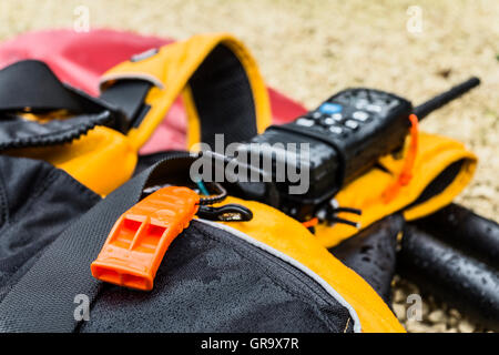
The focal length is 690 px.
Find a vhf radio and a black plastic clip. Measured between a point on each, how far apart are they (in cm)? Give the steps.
Vhf radio: at (331, 146), depth: about 41.6 cm
Black plastic clip: at (225, 213), depth: about 35.6 cm
Offset in the image plane: about 7.2 cm
Depth offset = 41.6 - 35.6 = 6.0 cm
Total distance = sqrt(offset in the image plane^2 + depth offset^2) = sqrt(7.2^2 + 6.0^2) = 9.4 cm
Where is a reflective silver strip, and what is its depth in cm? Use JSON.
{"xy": [294, 264], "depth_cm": 33.1}
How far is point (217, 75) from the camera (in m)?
0.551
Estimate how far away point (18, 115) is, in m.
0.418
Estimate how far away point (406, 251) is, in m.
0.486
